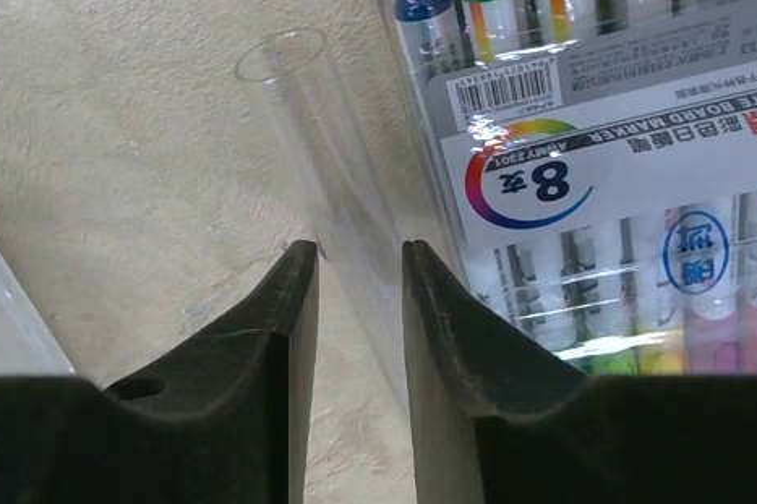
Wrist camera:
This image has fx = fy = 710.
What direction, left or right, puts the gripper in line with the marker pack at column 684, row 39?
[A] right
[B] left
[A]

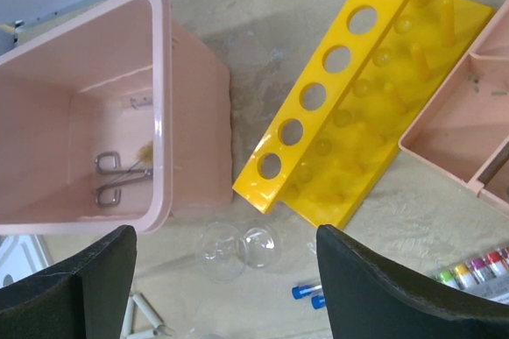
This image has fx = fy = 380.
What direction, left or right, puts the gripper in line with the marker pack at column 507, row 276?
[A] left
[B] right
[B]

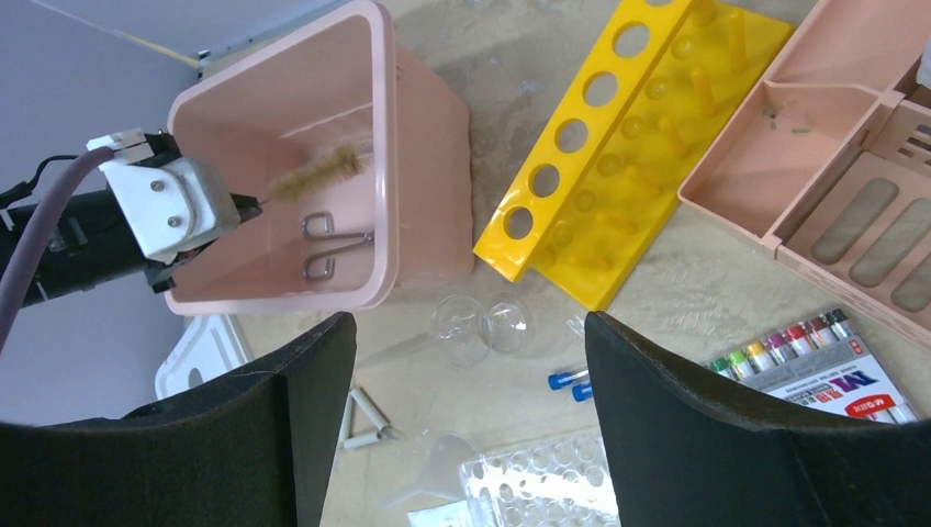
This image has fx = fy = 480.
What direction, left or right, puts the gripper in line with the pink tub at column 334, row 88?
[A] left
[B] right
[A]

